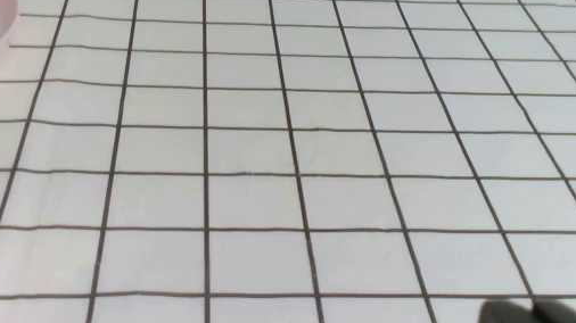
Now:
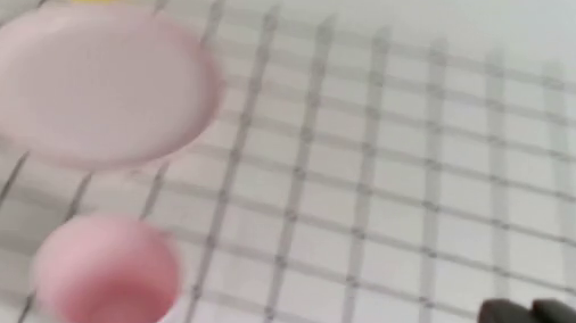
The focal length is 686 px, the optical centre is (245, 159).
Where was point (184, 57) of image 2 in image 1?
out of view
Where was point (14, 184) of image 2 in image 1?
out of view
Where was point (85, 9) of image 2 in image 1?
out of view
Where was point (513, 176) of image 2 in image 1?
[369, 49]
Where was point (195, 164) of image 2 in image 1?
out of view
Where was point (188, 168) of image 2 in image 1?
out of view
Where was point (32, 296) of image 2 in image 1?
out of view
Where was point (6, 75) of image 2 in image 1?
out of view
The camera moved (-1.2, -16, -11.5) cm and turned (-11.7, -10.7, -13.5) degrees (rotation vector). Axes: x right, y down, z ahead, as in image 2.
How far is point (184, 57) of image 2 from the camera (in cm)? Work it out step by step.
Match in image 1: out of view, so can't triangulate
Depth by eye ≈ 60.9 cm
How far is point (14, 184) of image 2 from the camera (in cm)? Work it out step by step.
Match in image 1: out of view, so can't triangulate
Depth by eye ≈ 51.6 cm
